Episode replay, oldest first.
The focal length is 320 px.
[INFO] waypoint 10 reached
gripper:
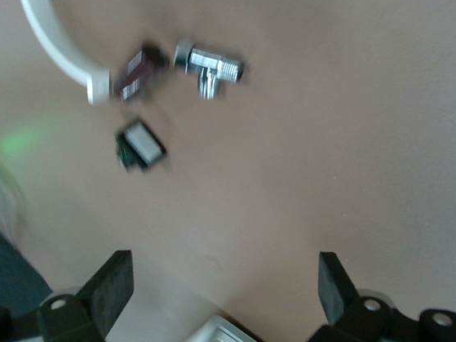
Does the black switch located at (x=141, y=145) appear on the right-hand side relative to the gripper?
No.
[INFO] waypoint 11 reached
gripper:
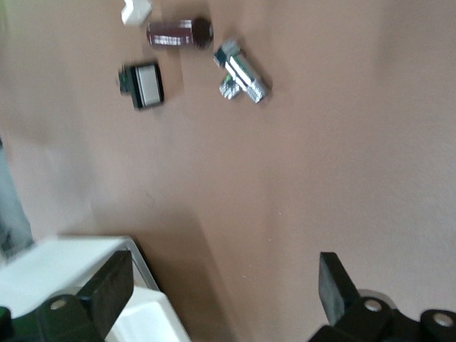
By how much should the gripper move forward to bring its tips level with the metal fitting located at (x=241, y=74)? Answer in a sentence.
The along-axis distance from the fingertips to the metal fitting located at (x=241, y=74) works out to 0.121 meters.
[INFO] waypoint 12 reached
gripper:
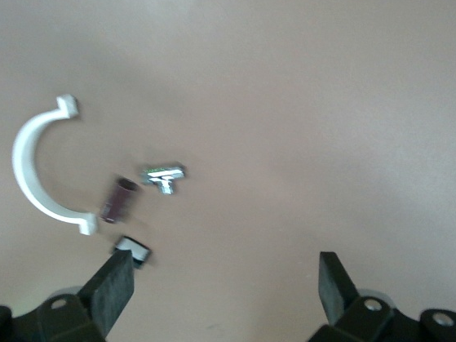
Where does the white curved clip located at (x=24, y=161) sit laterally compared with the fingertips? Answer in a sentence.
Lining my fingers up with the white curved clip located at (x=24, y=161) takes a sideways move of 0.305 meters left.
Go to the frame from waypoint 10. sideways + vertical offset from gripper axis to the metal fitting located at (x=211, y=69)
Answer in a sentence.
Pointing the fingers straight at the metal fitting located at (x=211, y=69) calls for a shift of 0.018 meters left and 0.119 meters up.
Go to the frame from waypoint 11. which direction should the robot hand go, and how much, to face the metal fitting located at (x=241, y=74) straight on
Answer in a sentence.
Aligning the claw with the metal fitting located at (x=241, y=74) in the gripper's frame takes 0.007 meters right and 0.117 meters up.
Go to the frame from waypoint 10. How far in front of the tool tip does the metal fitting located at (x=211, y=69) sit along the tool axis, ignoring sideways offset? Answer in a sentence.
The remaining forward travel before the fingers are even with the metal fitting located at (x=211, y=69) is 0.108 meters.
